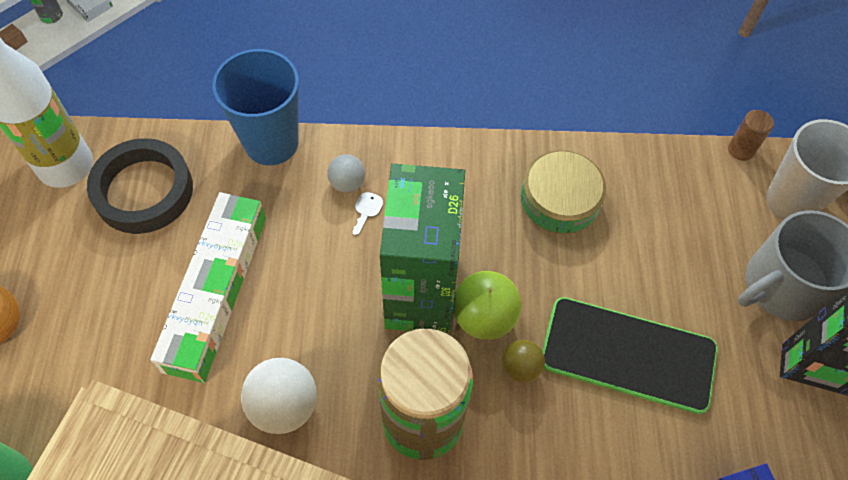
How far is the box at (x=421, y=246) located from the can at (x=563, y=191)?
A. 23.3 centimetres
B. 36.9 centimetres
A.
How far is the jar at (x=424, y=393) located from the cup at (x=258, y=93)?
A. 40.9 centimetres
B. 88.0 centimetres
A.
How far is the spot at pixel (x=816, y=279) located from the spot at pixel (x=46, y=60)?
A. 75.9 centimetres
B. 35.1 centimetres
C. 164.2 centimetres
C.
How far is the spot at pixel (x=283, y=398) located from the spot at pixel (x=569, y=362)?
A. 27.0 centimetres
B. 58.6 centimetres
A.
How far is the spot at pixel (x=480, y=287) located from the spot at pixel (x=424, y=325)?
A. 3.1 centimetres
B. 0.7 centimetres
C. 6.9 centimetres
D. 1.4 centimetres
C.
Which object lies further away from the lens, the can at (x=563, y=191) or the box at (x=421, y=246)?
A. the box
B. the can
B.
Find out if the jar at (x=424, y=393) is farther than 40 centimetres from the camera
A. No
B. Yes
B.
